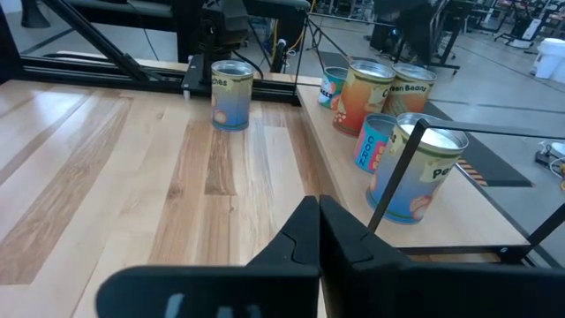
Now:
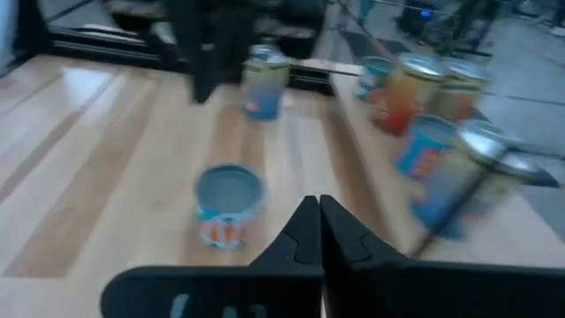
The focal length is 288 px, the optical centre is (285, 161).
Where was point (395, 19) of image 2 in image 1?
[368, 38]
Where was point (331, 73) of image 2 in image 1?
[297, 85]
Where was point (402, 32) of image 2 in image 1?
[374, 49]
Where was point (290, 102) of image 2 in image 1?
[258, 113]
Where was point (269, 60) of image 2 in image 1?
[234, 73]
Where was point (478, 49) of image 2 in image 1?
[446, 62]
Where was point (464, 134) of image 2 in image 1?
[403, 125]
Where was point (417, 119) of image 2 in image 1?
[368, 118]
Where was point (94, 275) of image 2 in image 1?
[61, 278]
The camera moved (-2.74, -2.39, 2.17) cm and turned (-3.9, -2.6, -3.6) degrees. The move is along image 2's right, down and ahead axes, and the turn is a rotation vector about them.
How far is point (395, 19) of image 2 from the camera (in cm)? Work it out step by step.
Match in image 1: (368, 38)
Lens distortion: small
With the camera's turn undone = (368, 38) rotated by (3.9, 2.6, 3.6) degrees = (394, 18)
Shift in x = 394 − 395 = -1 px, too small to triangulate
Estimated depth ≈ 392.5 cm
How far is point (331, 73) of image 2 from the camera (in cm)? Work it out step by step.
Match in image 1: (297, 85)
Lens distortion: small
With the camera's turn undone = (297, 85) rotated by (3.9, 2.6, 3.6) degrees = (316, 65)
Shift in x = 316 − 331 = -15 px
Pixels from centre = 316 − 285 = 31 px
Depth = (focal length × move right − pixels from centre × move ahead) ÷ shift = (288 × (-2.74) − 31 × 2.17) ÷ (-15) = (-789.12 − 67.27) ÷ (-15) = -856.39 ÷ (-15) = 57.1 cm
